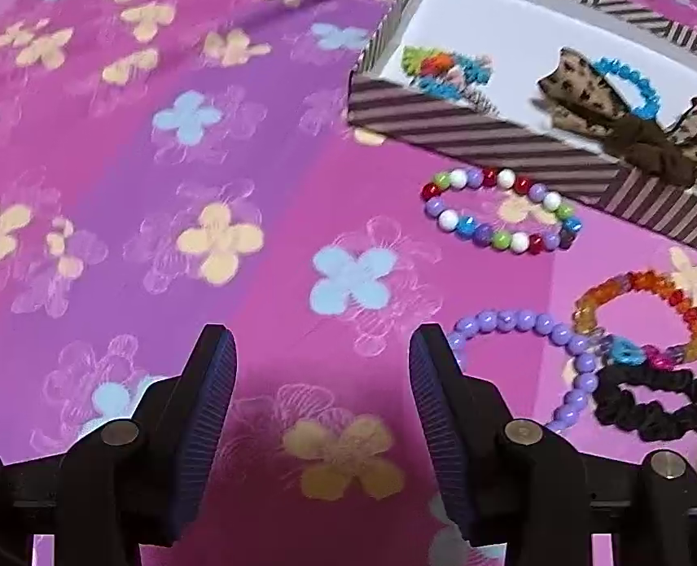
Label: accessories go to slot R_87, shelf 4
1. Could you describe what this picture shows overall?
A black two-fingered gripper is held open above a pink and purple cloth printed with flowers. Several beaded bracelets and a black scrunchie lie on the cloth at the right. Behind them is an open striped box with a white inside, holding a few more accessories.
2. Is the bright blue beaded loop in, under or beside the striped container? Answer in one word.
In
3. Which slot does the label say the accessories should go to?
Slot R_87
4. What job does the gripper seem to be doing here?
It seems to be tidying bracelets and hair accessories into a box.
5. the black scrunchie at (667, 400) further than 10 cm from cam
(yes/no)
Yes
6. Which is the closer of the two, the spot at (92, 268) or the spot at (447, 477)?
The spot at (447, 477)
